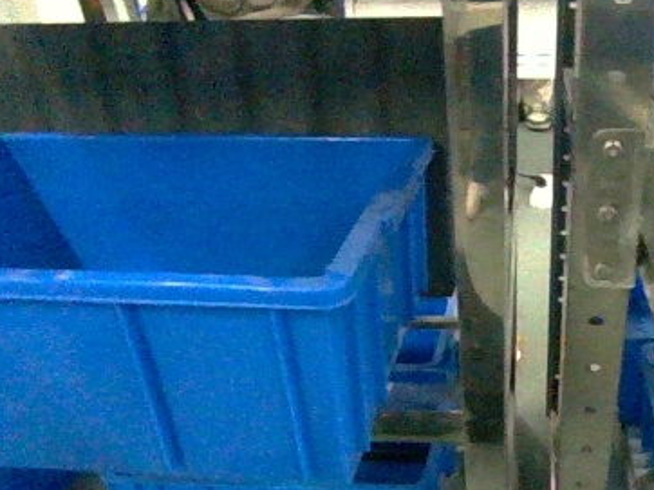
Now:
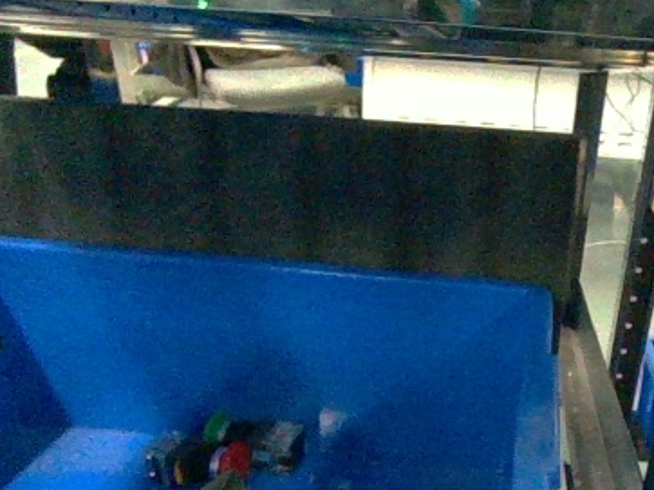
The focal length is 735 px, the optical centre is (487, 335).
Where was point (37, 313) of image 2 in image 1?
[54, 191]
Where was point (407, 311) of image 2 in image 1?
[326, 165]
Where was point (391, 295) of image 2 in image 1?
[312, 153]
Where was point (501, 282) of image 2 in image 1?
[393, 137]
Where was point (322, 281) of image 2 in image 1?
[260, 146]
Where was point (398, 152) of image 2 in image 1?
[306, 41]
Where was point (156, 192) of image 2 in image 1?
[132, 89]
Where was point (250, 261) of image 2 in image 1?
[206, 136]
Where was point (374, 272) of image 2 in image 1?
[299, 137]
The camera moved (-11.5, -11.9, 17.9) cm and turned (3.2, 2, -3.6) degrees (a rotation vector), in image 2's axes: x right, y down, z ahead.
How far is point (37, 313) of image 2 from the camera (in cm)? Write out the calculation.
Match in image 1: (54, 191)
Lens distortion: small
With the camera's turn undone = (54, 191) rotated by (-3.2, -2, 3.6) degrees = (32, 203)
Parallax in y = 203 − 313 = -110 px
Pixels from centre = 203 − 335 = -132 px
Depth = (focal length × move down − pixels from centre × move ahead) ÷ parallax = (735 × (-11.9) − (-132) × 17.9) ÷ (-110) = (-8746.5 − (-2362.8)) ÷ (-110) = -6383.7 ÷ (-110) = 58.0 cm
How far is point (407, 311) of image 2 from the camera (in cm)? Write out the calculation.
Match in image 1: (326, 165)
Lens distortion: small
With the camera's turn undone = (326, 165) rotated by (-3.2, -2, 3.6) degrees = (311, 196)
Parallax in y = 196 − 311 = -115 px
Pixels from centre = 196 − 335 = -139 px
Depth = (focal length × move down − pixels from centre × move ahead) ÷ parallax = (735 × (-11.9) − (-139) × 17.9) ÷ (-115) = (-8746.5 − (-2488.1)) ÷ (-115) = -6258.4 ÷ (-115) = 54.4 cm
